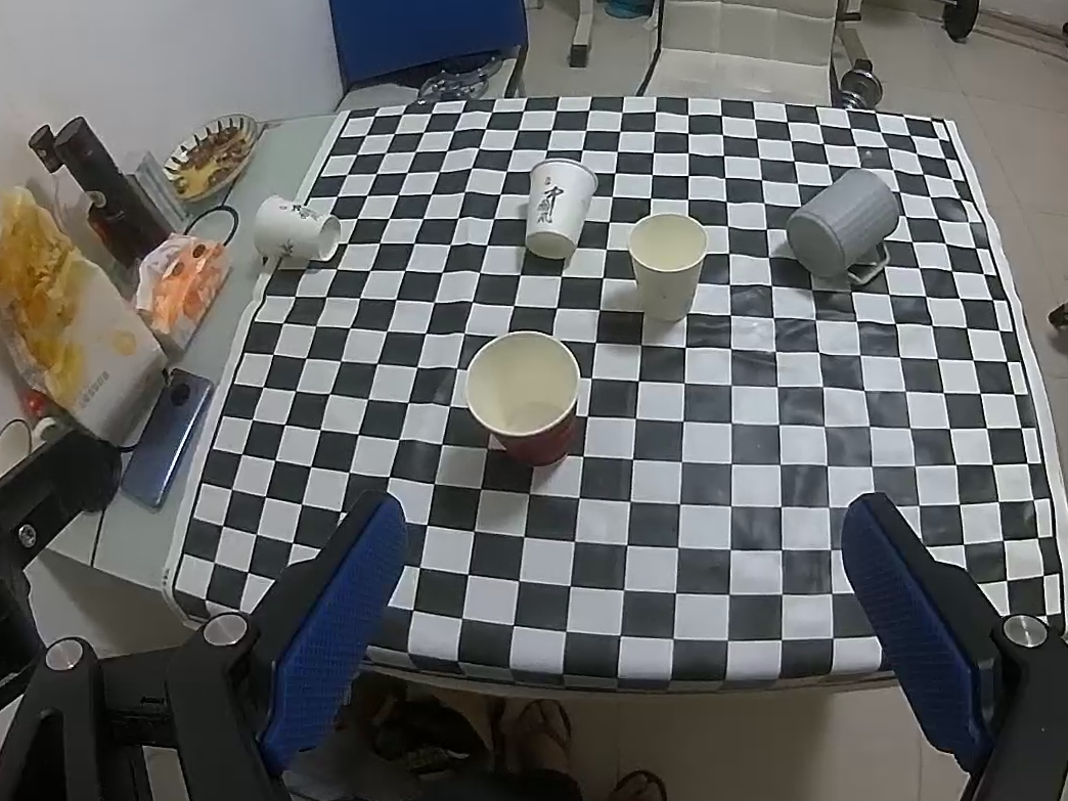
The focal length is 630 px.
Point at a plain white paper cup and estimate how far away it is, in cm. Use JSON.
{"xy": [669, 241], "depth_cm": 56.8}
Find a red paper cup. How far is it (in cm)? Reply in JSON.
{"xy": [522, 375], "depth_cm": 48.1}
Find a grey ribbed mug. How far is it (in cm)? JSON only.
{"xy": [840, 232], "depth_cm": 59.4}
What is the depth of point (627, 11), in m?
2.209
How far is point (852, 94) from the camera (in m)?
1.769
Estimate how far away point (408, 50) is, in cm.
132.7
